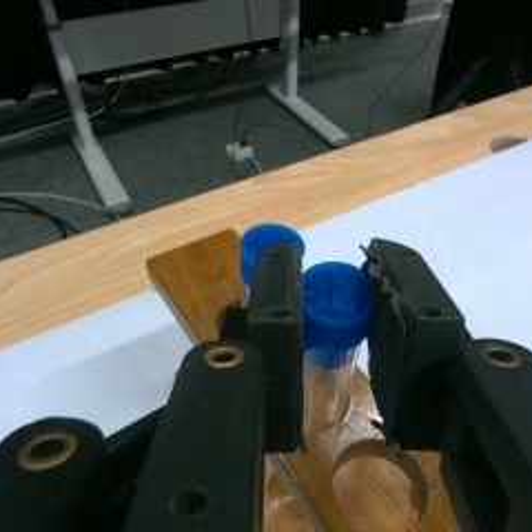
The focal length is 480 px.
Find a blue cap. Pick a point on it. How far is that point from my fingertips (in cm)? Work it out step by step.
Where the fingertips would meet: at (329, 298), depth ≈ 11.4 cm
Blue cap: at (338, 304), depth ≈ 9.3 cm
Ahead = object depth − fingertip depth = 9.3 − 11.4 = -2.1 cm
Right of the fingertips ≈ 0.0 cm
Down from the fingertips ≈ 0.0 cm
Straight-line distance = √(ahead² + right² + down²) = √((-2.1)² + 0.0² + 0.0²) = 2.1 cm
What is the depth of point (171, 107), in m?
1.817
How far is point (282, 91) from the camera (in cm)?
181.4
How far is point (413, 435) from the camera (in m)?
0.082
